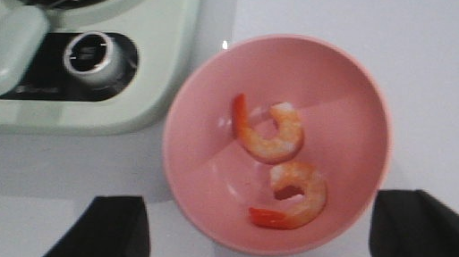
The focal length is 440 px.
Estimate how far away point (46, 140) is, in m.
0.35
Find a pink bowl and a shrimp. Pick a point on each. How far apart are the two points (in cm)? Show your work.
Pink bowl: at (216, 180), depth ~ 29.1 cm
Shrimp: at (301, 176), depth ~ 28.6 cm
Offset across the image ~ 5.6 cm
Depth offset = 29.1 - 28.6 = 0.5 cm
Distance = sqrt(offset across the image**2 + depth offset**2) = sqrt(5.6**2 + 0.5**2) = 5.6 cm
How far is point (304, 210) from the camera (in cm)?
27.0
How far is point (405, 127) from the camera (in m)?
0.30
